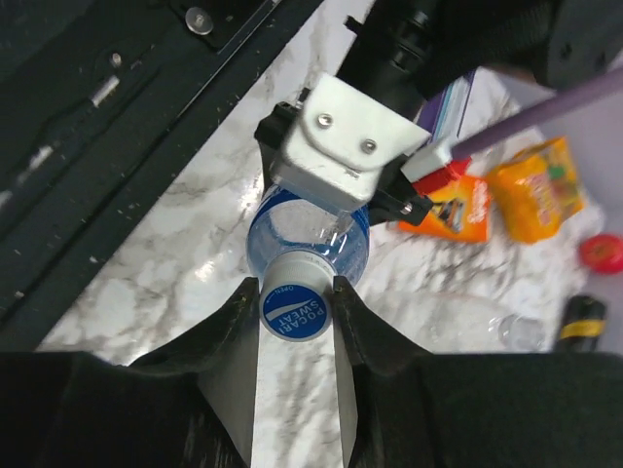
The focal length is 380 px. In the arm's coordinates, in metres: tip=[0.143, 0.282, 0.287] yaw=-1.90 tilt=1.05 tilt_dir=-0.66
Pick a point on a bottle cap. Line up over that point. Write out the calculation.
Bottle cap: pixel (295, 307)
Where the gripper would land: (298, 286)
Gap right in the image ≈ -0.019 m
Gap up in the image ≈ -0.004 m
Image right, in the arm's axes = (cos(yaw), sin(yaw)) = (cos(-1.90), sin(-1.90)) = (-0.323, -0.946)
Image up, in the arm's axes = (-sin(yaw), cos(yaw)) = (0.946, -0.323)
Move = gap right * image right + gap up * image up = -0.019 * (-0.323, -0.946) + (-0.004) * (0.946, -0.323) = (0.002, 0.019) m
New position = tip + move = (0.143, 0.282) + (0.002, 0.019) = (0.145, 0.301) m
Distance to move = sqrt(0.002^2 + 0.019^2) = 0.019 m
Lined up before the move (within 0.02 m)? 0.019 < 0.02, so yes
